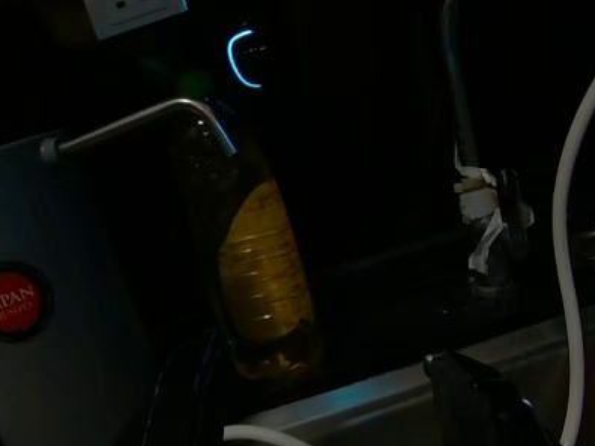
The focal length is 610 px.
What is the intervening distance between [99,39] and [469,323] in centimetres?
38.5

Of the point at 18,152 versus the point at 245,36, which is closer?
the point at 18,152

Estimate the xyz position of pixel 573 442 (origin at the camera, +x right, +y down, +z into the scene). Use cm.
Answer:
(20.3, 16.2, 44.8)

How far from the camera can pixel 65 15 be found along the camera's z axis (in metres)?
0.500

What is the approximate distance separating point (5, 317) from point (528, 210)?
1.284ft

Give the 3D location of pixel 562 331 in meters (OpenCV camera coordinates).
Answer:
(0.207, 0.085, 0.482)

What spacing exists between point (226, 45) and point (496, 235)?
10.88 inches

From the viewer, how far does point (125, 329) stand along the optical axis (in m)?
0.404

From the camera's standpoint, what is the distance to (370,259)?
605mm

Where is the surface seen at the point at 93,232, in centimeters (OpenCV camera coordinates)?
(-13.1, 0.6, 39.0)

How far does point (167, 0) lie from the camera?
1.669 feet

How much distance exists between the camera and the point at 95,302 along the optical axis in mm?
385

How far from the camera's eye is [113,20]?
1.653 feet

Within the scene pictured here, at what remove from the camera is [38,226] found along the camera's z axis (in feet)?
1.183

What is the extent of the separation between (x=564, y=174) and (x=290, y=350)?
0.247 m

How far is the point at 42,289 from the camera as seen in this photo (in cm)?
36.4

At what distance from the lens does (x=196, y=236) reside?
1.715 feet

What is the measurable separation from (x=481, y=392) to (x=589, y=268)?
20.02 inches

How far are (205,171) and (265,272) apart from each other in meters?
0.096

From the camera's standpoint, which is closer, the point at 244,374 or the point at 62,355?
the point at 62,355
